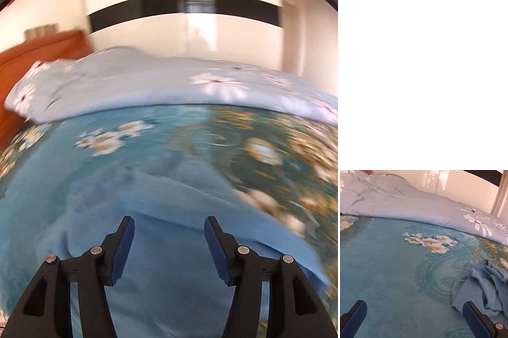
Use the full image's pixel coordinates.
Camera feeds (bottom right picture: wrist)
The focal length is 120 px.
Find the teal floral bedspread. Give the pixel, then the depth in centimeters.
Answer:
[383,269], 28.8 centimeters

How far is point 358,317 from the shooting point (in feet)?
0.250

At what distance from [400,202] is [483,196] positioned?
5.282ft

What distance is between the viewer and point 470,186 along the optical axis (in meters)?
1.513

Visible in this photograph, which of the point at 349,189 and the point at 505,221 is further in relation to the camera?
the point at 505,221

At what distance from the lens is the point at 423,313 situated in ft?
0.697

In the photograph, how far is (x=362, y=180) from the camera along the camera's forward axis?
612 millimetres

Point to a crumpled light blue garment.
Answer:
[493, 290]

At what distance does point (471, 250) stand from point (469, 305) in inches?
16.24

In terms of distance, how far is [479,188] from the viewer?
4.937 ft

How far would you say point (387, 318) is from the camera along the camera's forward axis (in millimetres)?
186

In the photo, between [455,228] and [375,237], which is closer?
[375,237]

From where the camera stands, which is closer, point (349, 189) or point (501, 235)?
point (349, 189)

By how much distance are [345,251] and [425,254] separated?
0.885 ft

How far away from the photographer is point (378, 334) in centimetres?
15.5

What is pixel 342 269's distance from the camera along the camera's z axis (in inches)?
9.99

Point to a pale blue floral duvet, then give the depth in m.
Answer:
(411, 200), 0.749 m

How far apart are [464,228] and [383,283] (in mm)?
514

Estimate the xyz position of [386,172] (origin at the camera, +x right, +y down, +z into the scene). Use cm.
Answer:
(-53.9, -129.7, 141.4)

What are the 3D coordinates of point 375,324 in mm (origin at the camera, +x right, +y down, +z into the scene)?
(-87, 129, 170)
